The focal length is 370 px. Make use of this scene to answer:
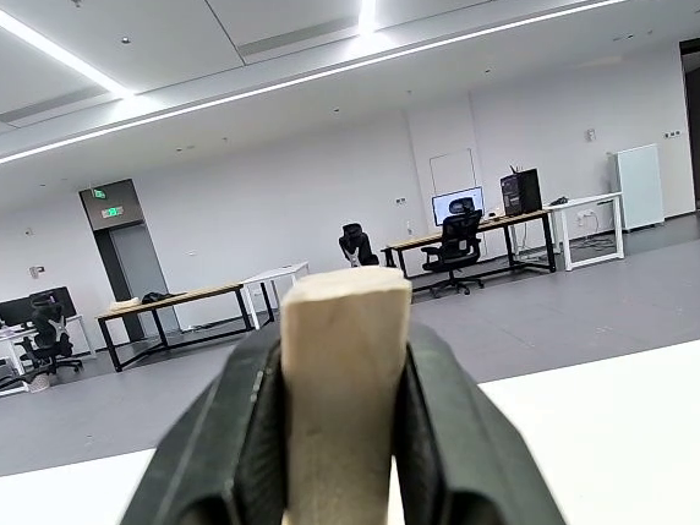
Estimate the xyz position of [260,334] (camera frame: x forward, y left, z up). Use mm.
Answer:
(81, 20, -16)

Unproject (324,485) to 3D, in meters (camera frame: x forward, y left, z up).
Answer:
(0.072, 0.005, -0.044)

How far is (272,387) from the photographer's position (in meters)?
0.068

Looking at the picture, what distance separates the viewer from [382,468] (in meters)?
0.072

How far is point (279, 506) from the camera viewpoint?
0.069m

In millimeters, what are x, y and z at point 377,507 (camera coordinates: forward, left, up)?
(74, -6, -50)

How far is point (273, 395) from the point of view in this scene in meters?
0.068

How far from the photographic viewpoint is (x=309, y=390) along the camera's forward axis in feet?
0.226

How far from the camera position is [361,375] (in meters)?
0.069

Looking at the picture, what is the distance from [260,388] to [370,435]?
24mm

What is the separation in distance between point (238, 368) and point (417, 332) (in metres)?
0.037

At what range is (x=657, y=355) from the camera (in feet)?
1.296

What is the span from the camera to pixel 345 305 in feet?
0.222

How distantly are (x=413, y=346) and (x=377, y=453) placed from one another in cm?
2.2

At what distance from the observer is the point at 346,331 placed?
68 mm

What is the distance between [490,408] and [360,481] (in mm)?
31

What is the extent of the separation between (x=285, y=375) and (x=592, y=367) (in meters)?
0.445

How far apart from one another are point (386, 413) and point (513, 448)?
2.4 centimetres
